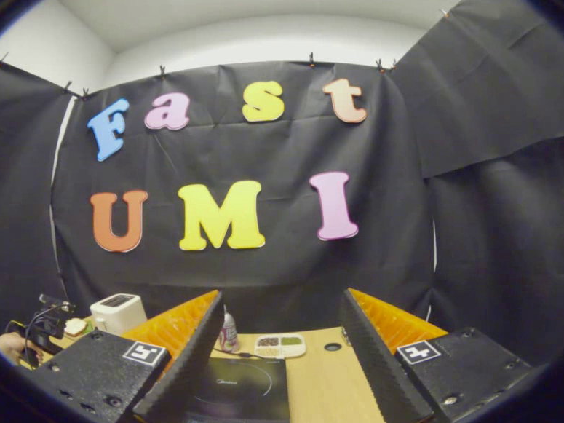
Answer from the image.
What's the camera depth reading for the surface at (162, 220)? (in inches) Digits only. 35.6
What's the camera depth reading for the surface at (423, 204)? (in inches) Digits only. 35.1
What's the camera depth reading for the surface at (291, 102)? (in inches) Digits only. 41.2
